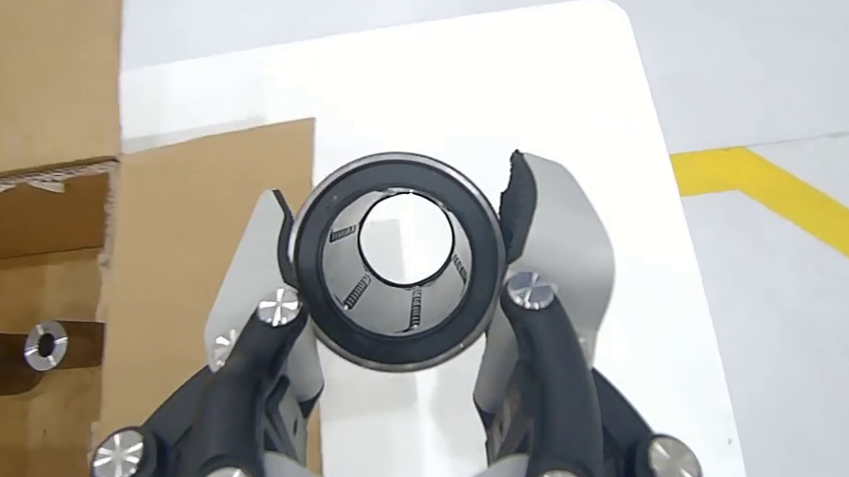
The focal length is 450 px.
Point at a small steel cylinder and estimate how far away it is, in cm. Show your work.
Location: (53, 344)
Endpoints: (63, 321), (63, 368)
Apparent size = 368 - 321 = 47 px
Real size ≈ 3.6 cm
Depth = focal length * real size / apparent size = 450 * 3.6 / 47 = 34.5 cm
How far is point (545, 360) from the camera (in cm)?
7.3
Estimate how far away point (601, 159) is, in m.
0.387
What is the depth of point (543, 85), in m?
0.414
